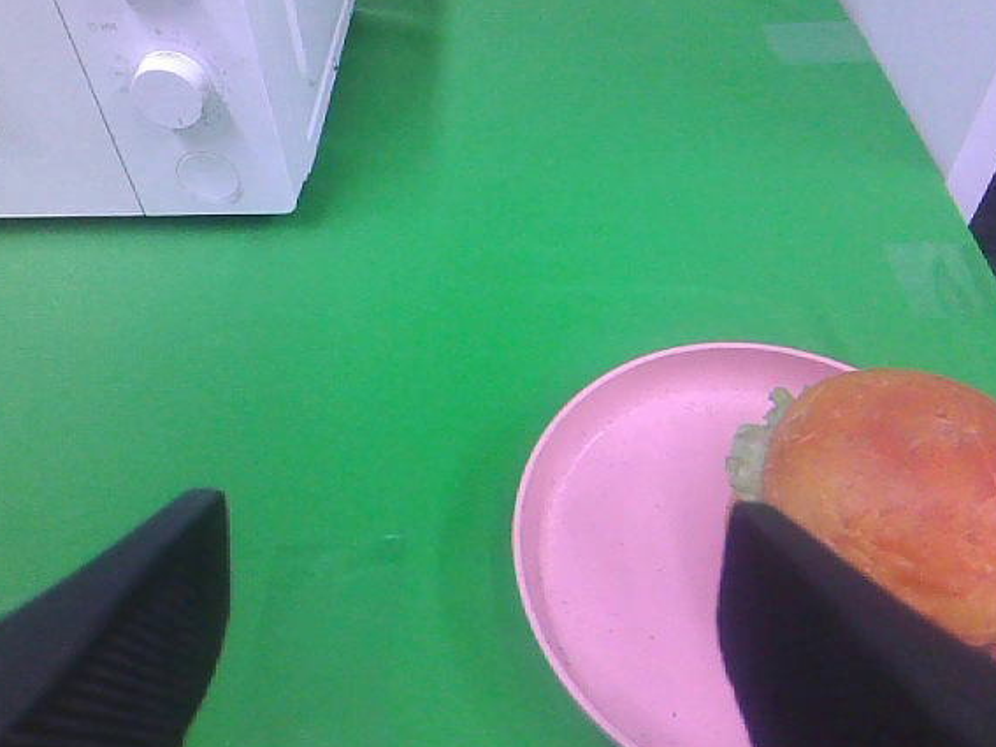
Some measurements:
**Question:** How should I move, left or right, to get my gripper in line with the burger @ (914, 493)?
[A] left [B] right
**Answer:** B

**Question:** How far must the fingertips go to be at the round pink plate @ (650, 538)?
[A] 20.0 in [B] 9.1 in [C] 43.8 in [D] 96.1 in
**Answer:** B

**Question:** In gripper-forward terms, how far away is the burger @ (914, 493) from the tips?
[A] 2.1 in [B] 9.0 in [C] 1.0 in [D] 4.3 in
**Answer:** D

